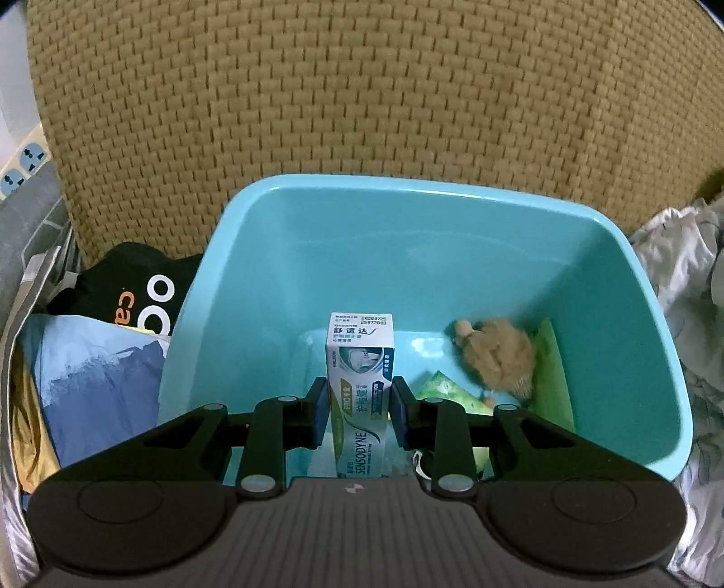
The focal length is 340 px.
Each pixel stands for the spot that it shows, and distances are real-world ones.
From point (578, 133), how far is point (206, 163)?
33.6cm

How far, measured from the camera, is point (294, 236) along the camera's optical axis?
21.0 centimetres

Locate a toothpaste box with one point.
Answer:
[361,398]

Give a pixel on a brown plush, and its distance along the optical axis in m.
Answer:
(498, 358), 0.257 m

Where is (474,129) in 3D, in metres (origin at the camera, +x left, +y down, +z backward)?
(-0.096, -0.143, -0.241)

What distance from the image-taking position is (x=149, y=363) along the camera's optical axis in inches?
8.77

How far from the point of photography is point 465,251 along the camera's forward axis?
21.8cm

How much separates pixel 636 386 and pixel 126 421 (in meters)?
0.347

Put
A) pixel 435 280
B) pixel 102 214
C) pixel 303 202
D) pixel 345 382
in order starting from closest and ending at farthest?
pixel 345 382, pixel 303 202, pixel 435 280, pixel 102 214

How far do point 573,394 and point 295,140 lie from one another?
0.971 feet

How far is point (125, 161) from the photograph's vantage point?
0.244 metres

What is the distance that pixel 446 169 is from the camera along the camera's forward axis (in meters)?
0.269

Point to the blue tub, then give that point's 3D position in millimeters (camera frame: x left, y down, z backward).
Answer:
(254, 281), at (59, -13, -186)

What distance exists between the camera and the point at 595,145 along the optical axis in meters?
0.236

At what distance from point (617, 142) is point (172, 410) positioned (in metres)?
0.398

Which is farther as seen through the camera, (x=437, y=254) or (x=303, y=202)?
(x=437, y=254)

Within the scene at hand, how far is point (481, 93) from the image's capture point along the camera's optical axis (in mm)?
218

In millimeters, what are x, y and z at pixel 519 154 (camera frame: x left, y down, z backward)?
(-142, -132, -254)

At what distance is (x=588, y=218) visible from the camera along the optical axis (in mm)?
185

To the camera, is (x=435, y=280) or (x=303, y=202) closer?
(x=303, y=202)
